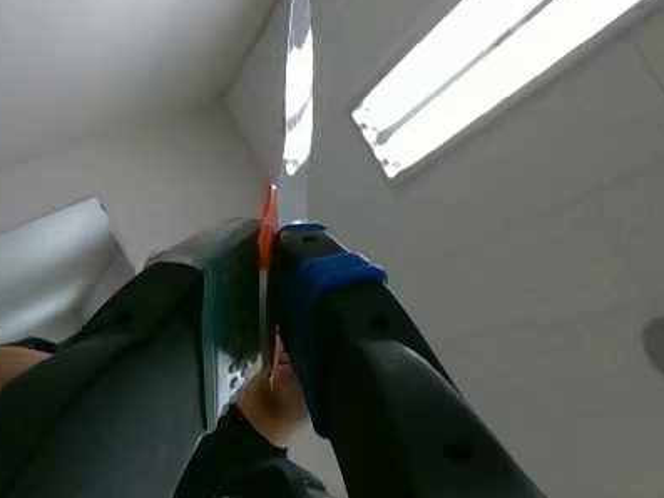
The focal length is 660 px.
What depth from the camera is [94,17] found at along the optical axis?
1.613 meters

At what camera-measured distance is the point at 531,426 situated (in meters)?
2.139

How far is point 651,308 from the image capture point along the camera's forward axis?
62.58 inches

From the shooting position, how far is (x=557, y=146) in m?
1.555

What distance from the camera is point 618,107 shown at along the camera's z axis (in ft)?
4.583

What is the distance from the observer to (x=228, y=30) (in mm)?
2005

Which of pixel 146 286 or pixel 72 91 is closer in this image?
pixel 146 286

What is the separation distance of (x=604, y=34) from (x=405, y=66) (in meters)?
0.580

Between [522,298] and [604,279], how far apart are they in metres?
0.287

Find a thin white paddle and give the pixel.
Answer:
[298,81]

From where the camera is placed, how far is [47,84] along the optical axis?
5.918ft

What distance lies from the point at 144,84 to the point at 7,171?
0.570m

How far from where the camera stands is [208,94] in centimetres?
238.3

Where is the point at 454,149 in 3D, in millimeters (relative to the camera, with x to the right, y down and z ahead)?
(337, -276, 1801)

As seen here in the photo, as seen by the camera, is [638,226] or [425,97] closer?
[638,226]

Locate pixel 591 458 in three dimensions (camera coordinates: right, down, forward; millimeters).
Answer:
(793, 642, 2009)

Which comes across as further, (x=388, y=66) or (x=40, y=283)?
(x=40, y=283)

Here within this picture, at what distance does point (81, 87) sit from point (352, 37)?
81.0 centimetres
